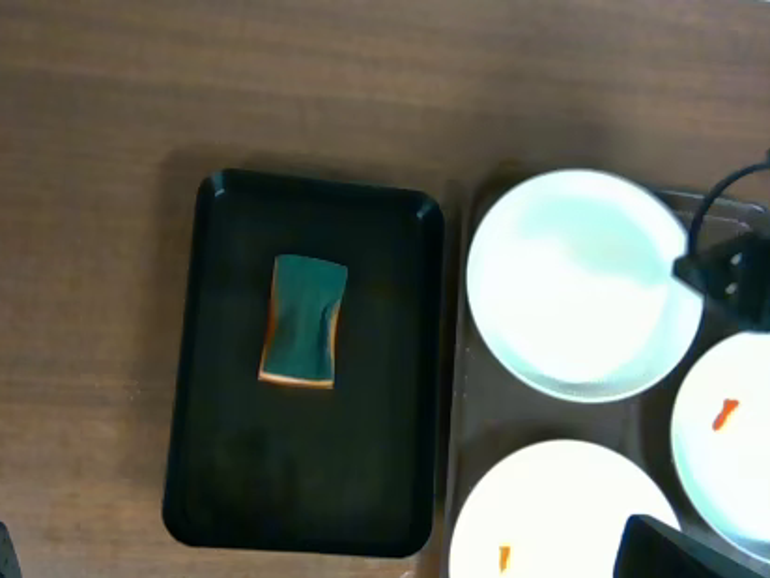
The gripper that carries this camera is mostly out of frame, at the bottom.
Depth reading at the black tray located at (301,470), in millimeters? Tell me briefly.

Roughly 459 mm from the viewpoint.

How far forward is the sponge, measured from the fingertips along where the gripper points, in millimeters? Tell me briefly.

358 mm forward.

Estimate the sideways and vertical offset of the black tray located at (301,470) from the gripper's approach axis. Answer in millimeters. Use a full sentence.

It's 16 mm to the left and 220 mm down in the gripper's frame.

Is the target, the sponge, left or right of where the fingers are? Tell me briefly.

Pretty sure it's left.

